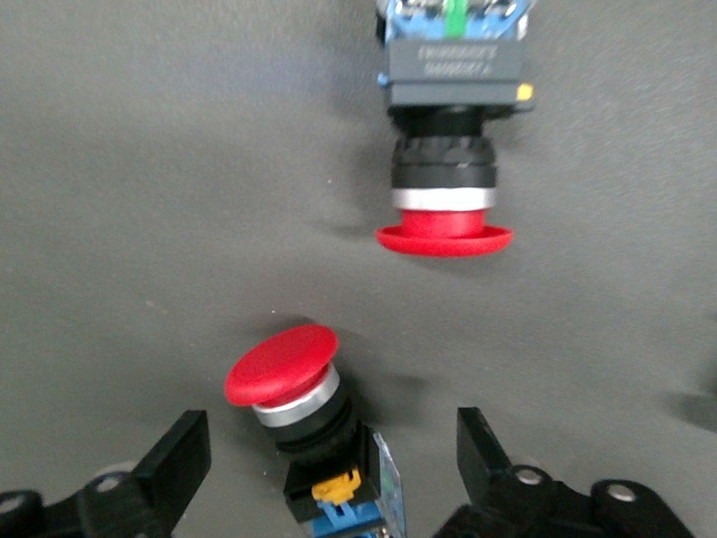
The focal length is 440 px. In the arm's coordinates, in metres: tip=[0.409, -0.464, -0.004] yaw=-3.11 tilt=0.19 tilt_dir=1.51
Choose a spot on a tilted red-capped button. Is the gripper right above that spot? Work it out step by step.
Tilted red-capped button: at (282, 363)
Where the gripper would land: (334, 438)
Gap right in the picture ≈ -0.013 m
Gap up in the picture ≈ 0.043 m
Picture right, in the arm's axes = (cos(yaw), sin(yaw)) = (cos(-3.11), sin(-3.11)) = (-1.000, -0.032)
Picture up, in the arm's axes = (-sin(yaw), cos(yaw)) = (0.032, -1.000)
Move = gap right · picture right + gap up · picture up = -0.013 · (-1.000, -0.032) + 0.043 · (0.032, -1.000) = (0.014, -0.043) m
Target = tip + move = (0.409, -0.464) + (0.014, -0.043) = (0.423, -0.507) m
Distance to move = √(0.014² + (-0.043)²) = 0.045 m
Lined up (within 0.02 m)? 0.045 ≥ 0.02, so no
